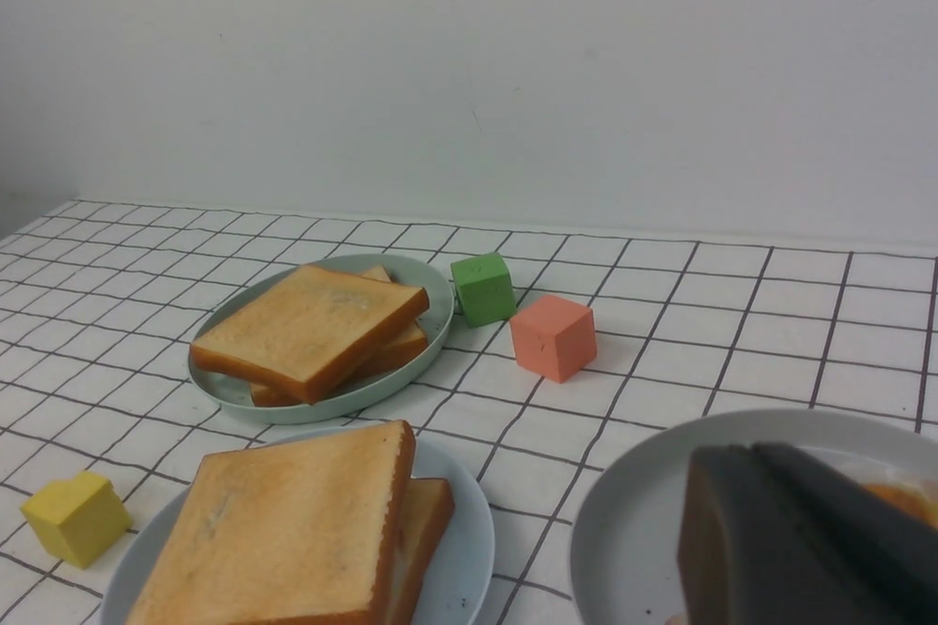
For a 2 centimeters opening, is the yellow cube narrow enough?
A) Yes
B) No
B) No

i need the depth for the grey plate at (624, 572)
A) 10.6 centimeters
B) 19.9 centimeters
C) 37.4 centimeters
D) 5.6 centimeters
C) 37.4 centimeters

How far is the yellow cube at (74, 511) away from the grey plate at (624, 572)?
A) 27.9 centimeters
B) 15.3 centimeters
A) 27.9 centimeters

